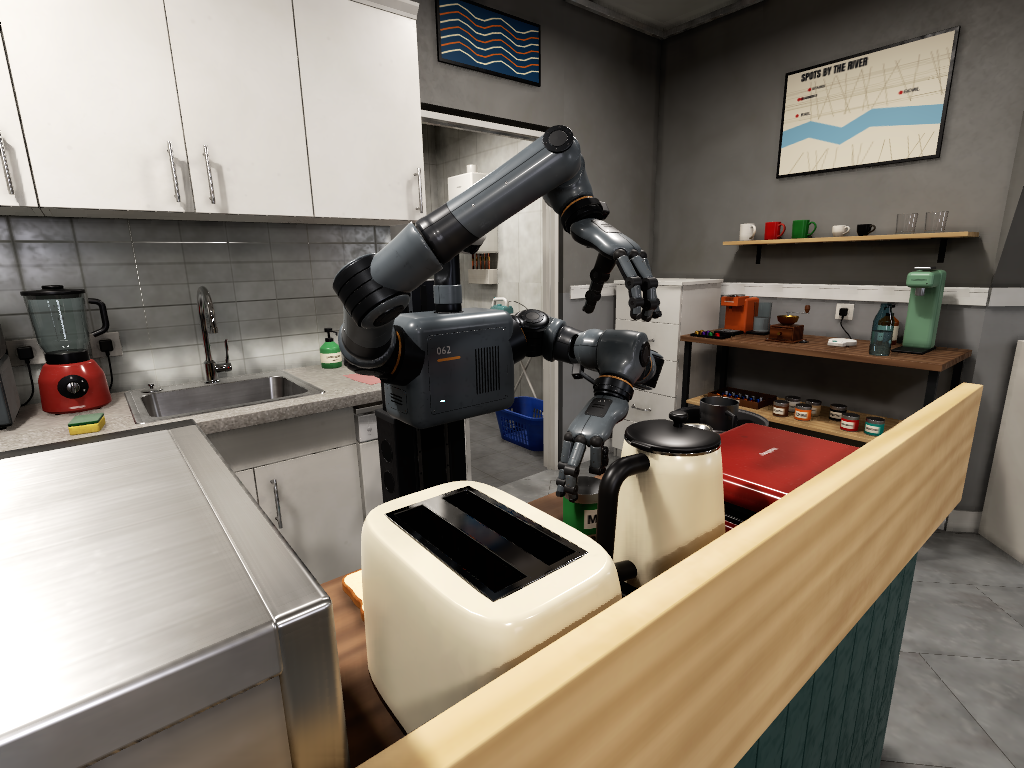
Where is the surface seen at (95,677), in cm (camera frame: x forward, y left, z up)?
(19.3, 15.4, -10.9)

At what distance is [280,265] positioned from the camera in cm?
211.2

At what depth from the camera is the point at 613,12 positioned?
2.993 m

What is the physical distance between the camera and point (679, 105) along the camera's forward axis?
3.306 m

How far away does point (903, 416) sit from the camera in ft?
8.661

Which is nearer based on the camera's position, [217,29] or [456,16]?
[217,29]

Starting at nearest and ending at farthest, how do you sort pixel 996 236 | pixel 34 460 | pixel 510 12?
1. pixel 34 460
2. pixel 996 236
3. pixel 510 12

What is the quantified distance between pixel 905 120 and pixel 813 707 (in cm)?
275.6

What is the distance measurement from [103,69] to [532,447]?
2945mm

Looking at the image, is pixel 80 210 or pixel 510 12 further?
pixel 510 12

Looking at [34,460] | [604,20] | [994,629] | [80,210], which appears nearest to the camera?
[34,460]

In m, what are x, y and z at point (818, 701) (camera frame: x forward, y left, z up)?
(0.791, -0.465, -0.482)

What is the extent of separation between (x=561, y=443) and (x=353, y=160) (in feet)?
6.917

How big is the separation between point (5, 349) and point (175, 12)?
111.7 centimetres

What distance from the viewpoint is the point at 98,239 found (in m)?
1.742

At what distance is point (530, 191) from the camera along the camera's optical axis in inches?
29.03

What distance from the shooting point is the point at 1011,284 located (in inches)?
90.29

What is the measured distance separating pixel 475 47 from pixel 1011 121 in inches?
92.13

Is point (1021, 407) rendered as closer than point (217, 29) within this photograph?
No

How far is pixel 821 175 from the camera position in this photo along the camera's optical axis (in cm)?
275.2

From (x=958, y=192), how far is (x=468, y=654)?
9.907 feet

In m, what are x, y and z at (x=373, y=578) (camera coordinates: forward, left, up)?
(0.493, 0.131, -0.184)

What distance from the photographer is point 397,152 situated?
200.2cm
